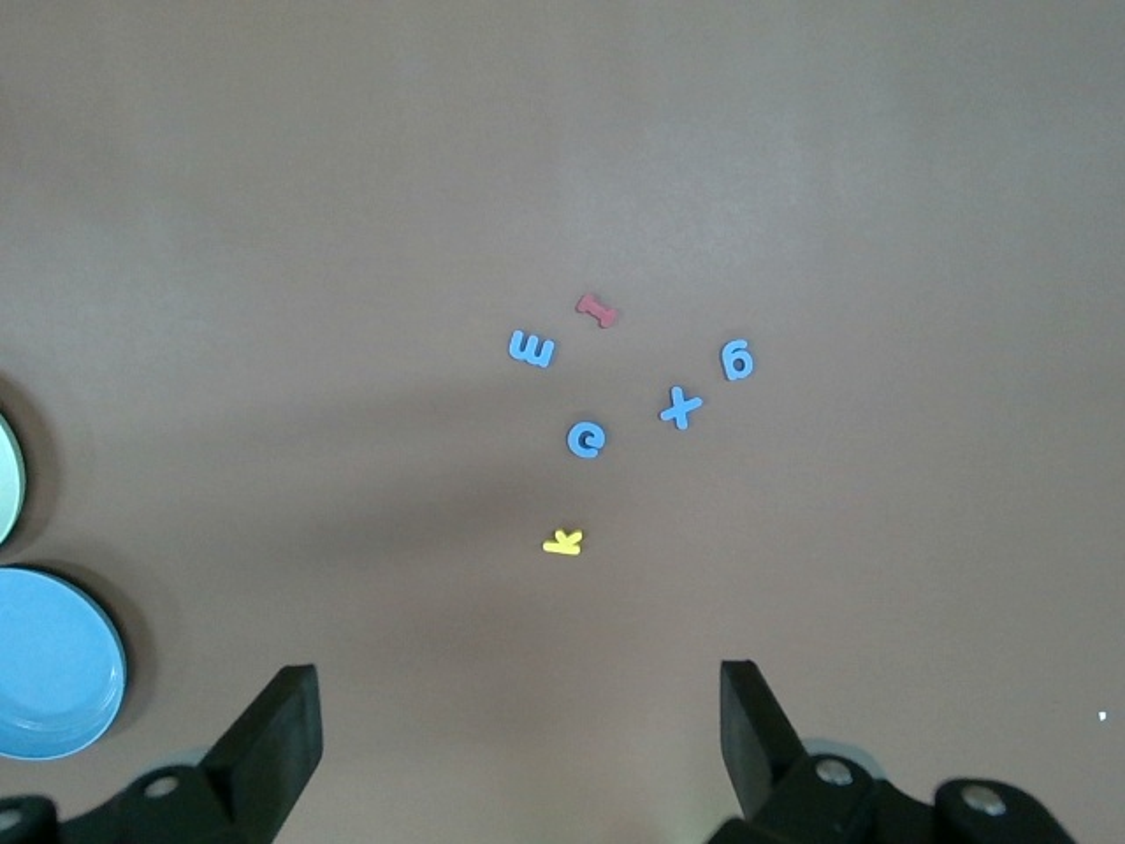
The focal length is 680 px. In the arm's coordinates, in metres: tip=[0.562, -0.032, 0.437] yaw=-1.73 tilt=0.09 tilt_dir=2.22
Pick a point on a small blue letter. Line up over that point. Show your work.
Small blue letter: at (587, 435)
Spot straight below the gripper: (579, 402)
Offset right in the image ≈ 0.008 m
Offset up in the image ≈ -0.028 m
Image right, in the arm's axes = (cos(yaw), sin(yaw)) = (cos(-1.73), sin(-1.73)) = (-0.159, -0.987)
Image up, in the arm's axes = (-sin(yaw), cos(yaw)) = (0.987, -0.159)
Move = offset right × image right + offset up × image up = 0.008 × (-0.159, -0.987) + (-0.028) × (0.987, -0.159) = (-0.029, -0.003) m
Target = tip + move = (0.562, -0.032) + (-0.029, -0.003) = (0.533, -0.035) m
Length of the move = √((-0.029)² + (-0.003)²) = 0.029 m
Lined up to begin with (within 0.02 m)? 0.029 ≥ 0.02, so no
